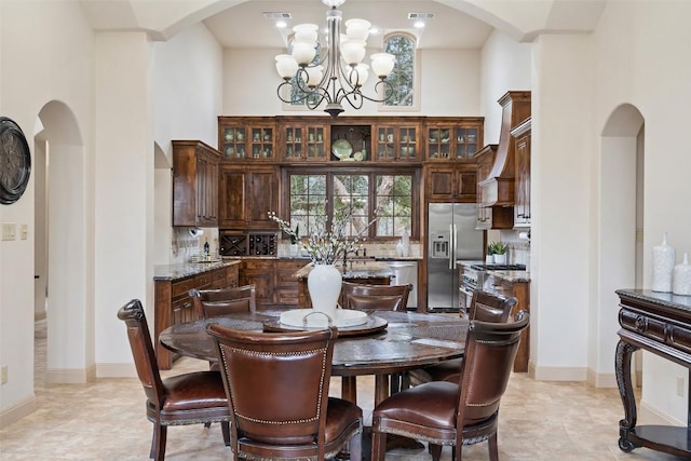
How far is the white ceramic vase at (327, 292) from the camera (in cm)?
334.6
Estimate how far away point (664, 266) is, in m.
3.52
